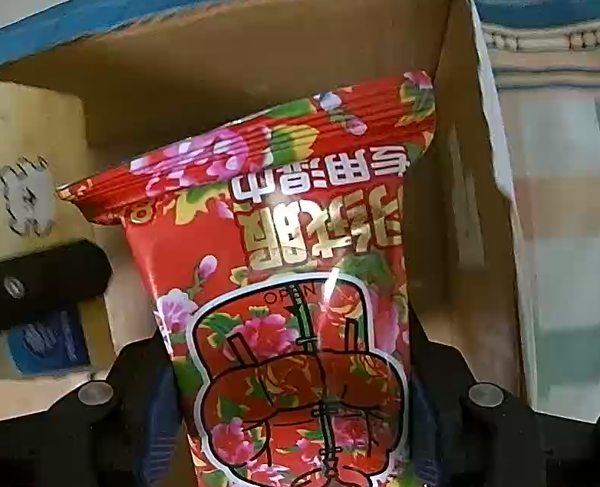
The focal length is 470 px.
What distance separates the surface at [340, 404] from the surface at [347, 246]? Report lengths in centimeters. Round it. Write numbers in words.
Answer: Three centimetres.
What distance separates the surface at [84, 255] from the surface at [288, 133]? Report lengths in centimeters. Round it. Write numbers in words.
Answer: Eight centimetres.
What distance separates the surface at [90, 472] from the surface at [302, 301]? Report lengths in centimeters. Round it. Write numbers in words.
Answer: Five centimetres.
How far is the surface at [302, 301] from me, looking through this camera? Report lengths in centimeters. Round it. Write numbers in words.
Answer: Nine centimetres.
depth from camera for the surface at [288, 133]
Report lengths in centimeters. Round it. Write numbers in words.
Answer: Eight centimetres.
what is the distance from camera to the surface at [84, 255] minus the distance to the surface at [90, 472]
Report lengths in centimeters. Round it. Write numbers in words.
Answer: Seven centimetres.
i need the depth for the surface at [310, 481]
Report lengths in centimeters. Round it. Write numbers in words.
Answer: Nine centimetres.
